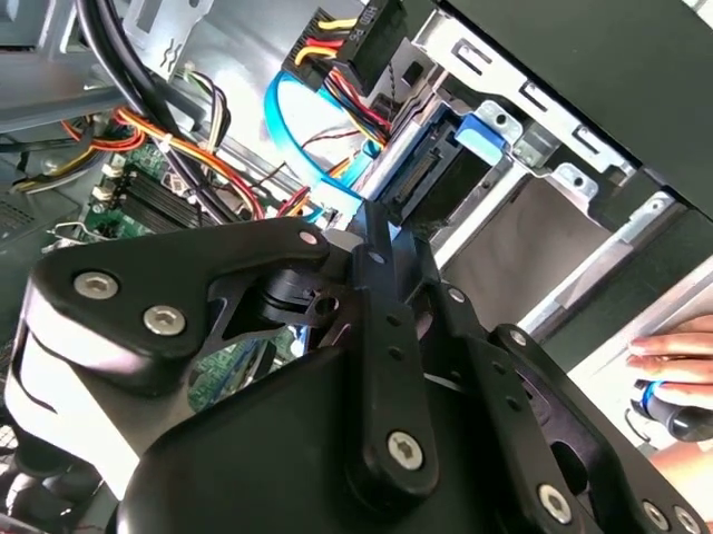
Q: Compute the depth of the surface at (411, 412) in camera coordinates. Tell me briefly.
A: 71 mm.
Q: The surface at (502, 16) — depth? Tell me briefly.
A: Roughly 121 mm.
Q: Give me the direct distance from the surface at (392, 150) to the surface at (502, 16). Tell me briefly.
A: That's roughly 59 mm.
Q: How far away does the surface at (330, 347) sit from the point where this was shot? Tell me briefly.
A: I'd say 88 mm.
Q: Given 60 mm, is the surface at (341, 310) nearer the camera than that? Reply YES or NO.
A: NO.
